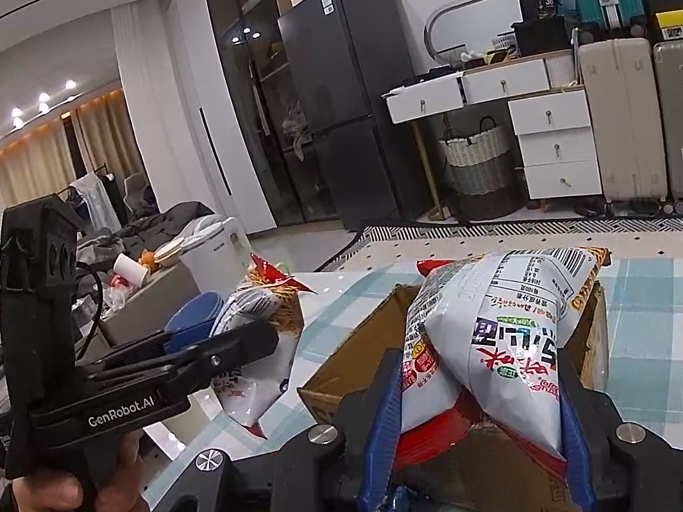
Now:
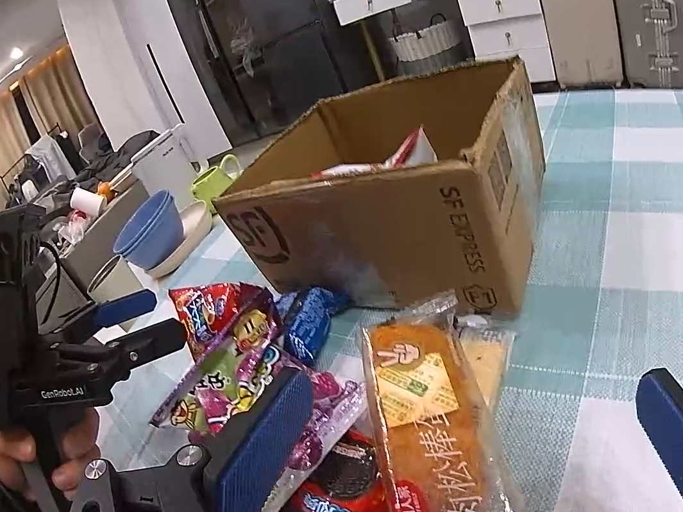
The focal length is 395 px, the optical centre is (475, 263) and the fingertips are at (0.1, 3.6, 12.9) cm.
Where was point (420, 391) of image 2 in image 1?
out of view
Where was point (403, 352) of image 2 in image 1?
out of view
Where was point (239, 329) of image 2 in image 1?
out of view
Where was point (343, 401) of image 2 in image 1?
out of view
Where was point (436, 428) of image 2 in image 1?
out of view
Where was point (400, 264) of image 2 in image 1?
[485, 490]
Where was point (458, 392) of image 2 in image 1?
out of view
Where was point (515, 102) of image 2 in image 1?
[596, 343]
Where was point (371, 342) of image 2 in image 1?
out of view
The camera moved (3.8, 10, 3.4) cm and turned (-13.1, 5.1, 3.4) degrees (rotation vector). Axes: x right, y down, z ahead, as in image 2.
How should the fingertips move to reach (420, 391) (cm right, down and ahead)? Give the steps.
In image 1: out of view, so can't triangulate
Depth by eye ≈ 16.3 cm
Right of the camera ≈ -2.4 cm
Down from the camera ≈ 5.5 cm
Offset = (right, down, depth) − fingertips = (-2.4, 5.5, 16.3) − (0.1, 3.6, 12.9) = (-2.5, 1.9, 3.4) cm
Between the fingers? no
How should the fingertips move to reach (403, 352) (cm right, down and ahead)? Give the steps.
In image 1: out of view, so can't triangulate
Depth by eye ≈ 17.9 cm
Right of the camera ≈ -3.4 cm
Down from the camera ≈ 4.2 cm
Offset = (right, down, depth) − fingertips = (-3.4, 4.2, 17.9) − (0.1, 3.6, 12.9) = (-3.5, 0.6, 5.0) cm
Between the fingers? no
